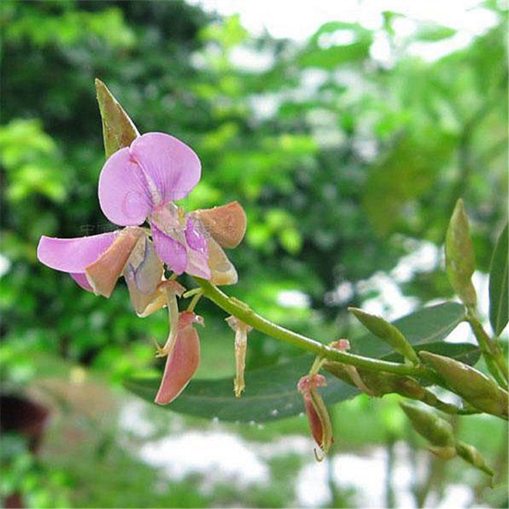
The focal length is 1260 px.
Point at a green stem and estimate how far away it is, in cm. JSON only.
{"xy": [304, 340], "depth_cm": 17.4}
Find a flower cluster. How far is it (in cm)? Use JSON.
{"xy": [153, 243], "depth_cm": 17.9}
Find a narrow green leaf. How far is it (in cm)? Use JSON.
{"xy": [284, 376], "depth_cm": 22.2}
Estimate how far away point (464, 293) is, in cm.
21.1
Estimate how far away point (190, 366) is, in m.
0.181
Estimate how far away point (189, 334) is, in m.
0.182
